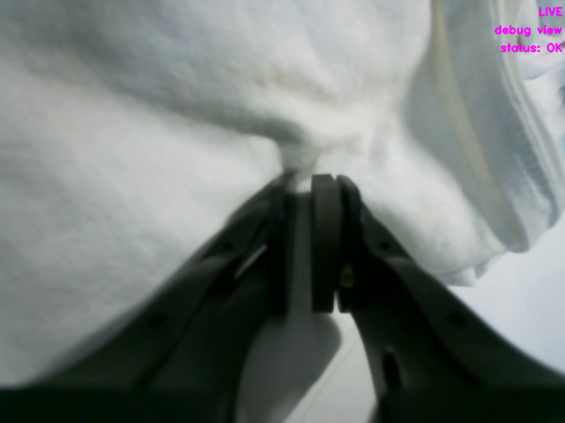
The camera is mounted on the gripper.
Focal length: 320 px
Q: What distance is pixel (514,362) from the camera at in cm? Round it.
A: 5 cm
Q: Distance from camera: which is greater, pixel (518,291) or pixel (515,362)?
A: pixel (518,291)
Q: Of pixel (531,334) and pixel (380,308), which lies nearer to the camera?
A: pixel (380,308)
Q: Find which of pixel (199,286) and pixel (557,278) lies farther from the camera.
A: pixel (557,278)
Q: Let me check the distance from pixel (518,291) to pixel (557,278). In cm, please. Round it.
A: 5 cm
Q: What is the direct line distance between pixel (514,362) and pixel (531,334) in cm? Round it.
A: 18 cm
